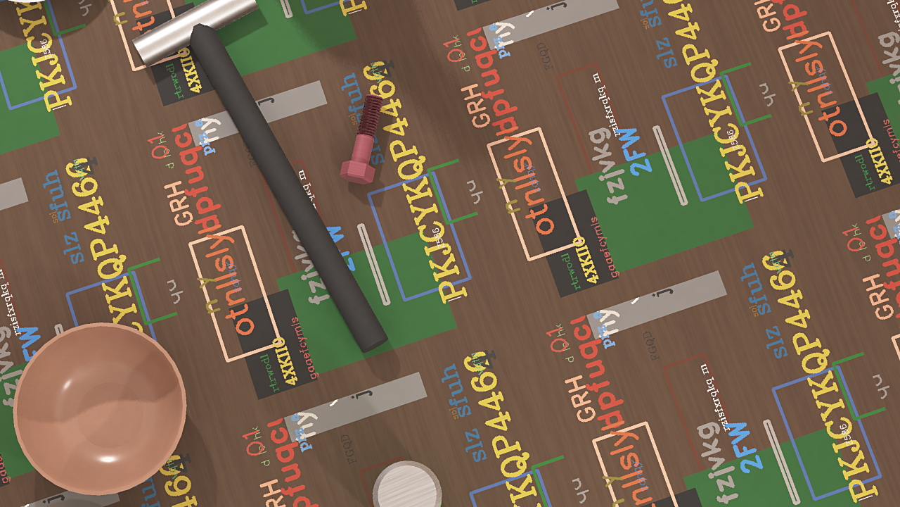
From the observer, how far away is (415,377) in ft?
5.203

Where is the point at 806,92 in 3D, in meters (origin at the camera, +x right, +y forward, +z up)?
(0.312, 1.638, 0.141)

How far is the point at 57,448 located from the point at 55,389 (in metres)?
0.049

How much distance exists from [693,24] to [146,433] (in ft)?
1.942

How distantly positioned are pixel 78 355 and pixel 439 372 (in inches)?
11.94

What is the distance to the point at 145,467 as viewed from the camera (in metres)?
1.546

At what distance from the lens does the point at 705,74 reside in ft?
5.383

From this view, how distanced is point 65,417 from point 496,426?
0.361m

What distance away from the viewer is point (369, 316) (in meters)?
1.572

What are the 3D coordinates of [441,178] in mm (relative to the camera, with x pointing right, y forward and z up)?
(-7, 1620, 65)

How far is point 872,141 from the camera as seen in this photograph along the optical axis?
1630 mm

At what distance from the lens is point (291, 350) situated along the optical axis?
1590 millimetres

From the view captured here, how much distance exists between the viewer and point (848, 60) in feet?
5.395

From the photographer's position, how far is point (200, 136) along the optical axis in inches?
64.03

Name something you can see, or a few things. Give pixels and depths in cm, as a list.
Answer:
- hammer (264, 151): 159.8 cm
- bolt (363, 144): 160.5 cm
